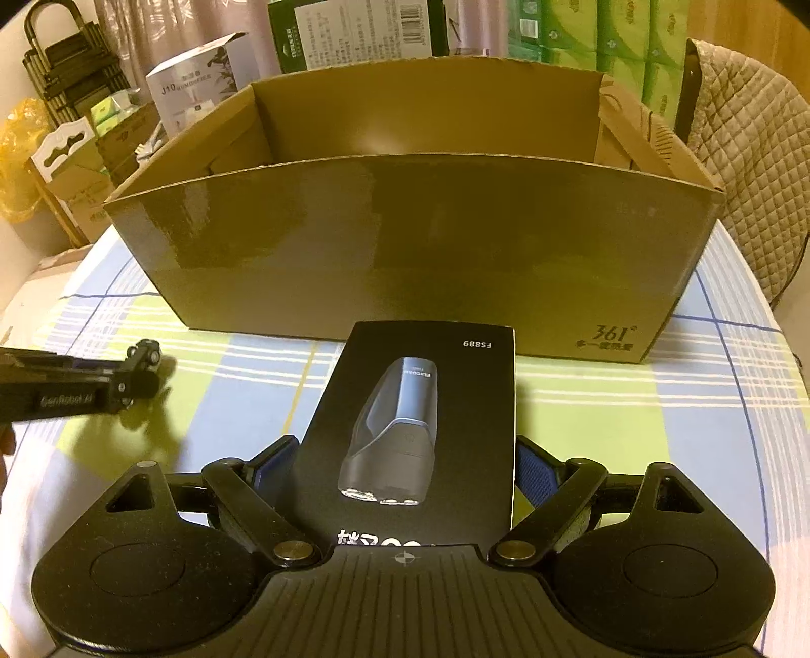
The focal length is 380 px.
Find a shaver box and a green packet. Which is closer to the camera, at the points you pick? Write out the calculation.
Shaver box: at (406, 458), depth ≈ 11.2 cm
Green packet: at (313, 33), depth ≈ 30.7 cm
Depths: 11.2 < 30.7
Closer: shaver box
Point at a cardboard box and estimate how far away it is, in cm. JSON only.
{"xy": [279, 220], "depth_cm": 16.2}
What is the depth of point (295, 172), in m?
0.139
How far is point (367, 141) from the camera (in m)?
0.324
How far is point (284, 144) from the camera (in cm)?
33.5
